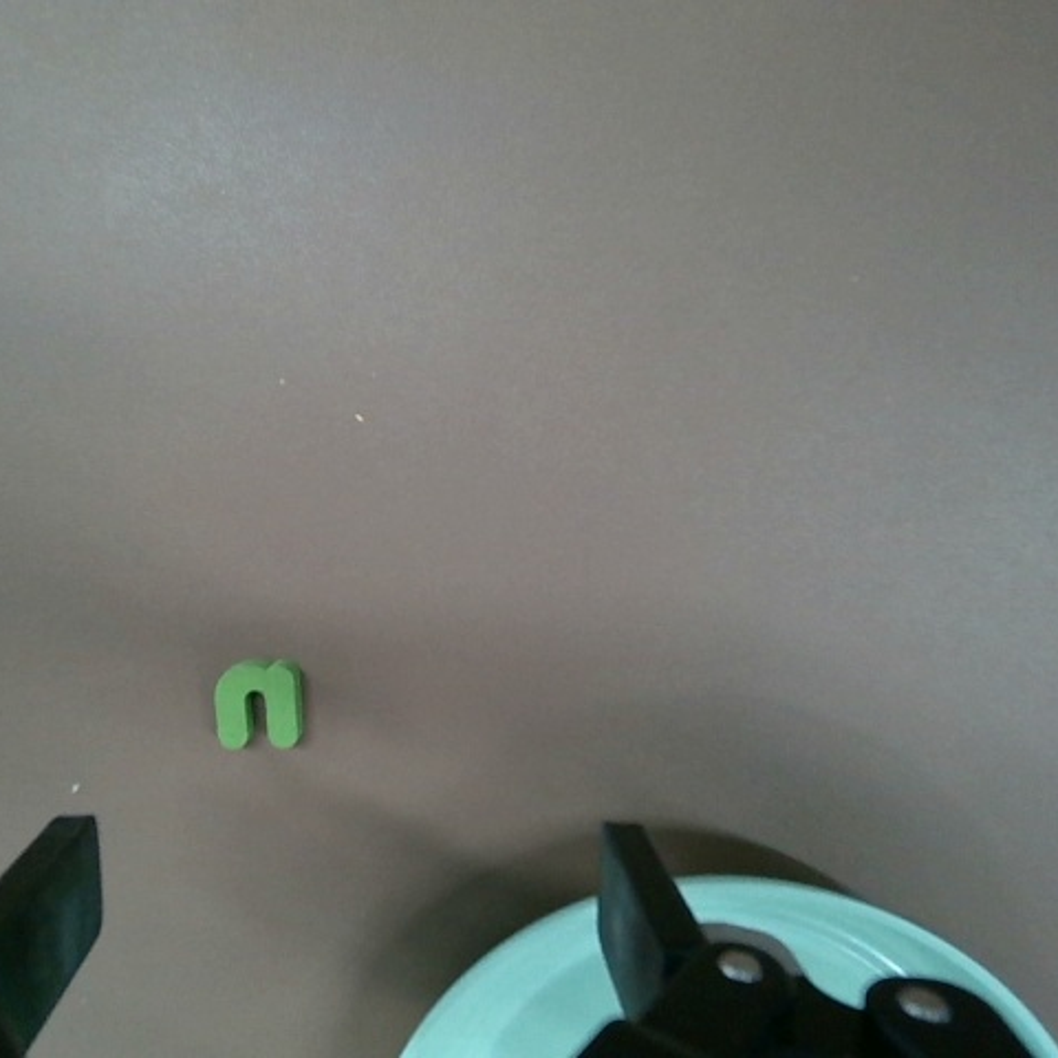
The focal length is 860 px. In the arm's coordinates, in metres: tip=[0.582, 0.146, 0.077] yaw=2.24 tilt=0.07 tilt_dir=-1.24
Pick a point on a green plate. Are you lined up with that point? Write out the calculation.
Green plate: at (565, 1003)
Where the gripper would land: (392, 712)
Error right in the picture ≈ 0.050 m
Error up in the picture ≈ -0.084 m
Picture right, in the arm's axes = (cos(yaw), sin(yaw)) = (cos(2.24), sin(2.24)) = (-0.620, 0.784)
Picture up, in the arm's axes = (-sin(yaw), cos(yaw)) = (-0.784, -0.620)
Move = error right · picture right + error up · picture up = 0.050 · (-0.620, 0.784) + (-0.084) · (-0.784, -0.620) = (0.035, 0.091) m
Goal = tip + move = (0.582, 0.146) + (0.035, 0.091) = (0.617, 0.237) m
Distance to move = √(0.035² + 0.091²) = 0.097 m
Lined up (within 0.02 m)? 0.097 ≥ 0.02, so no
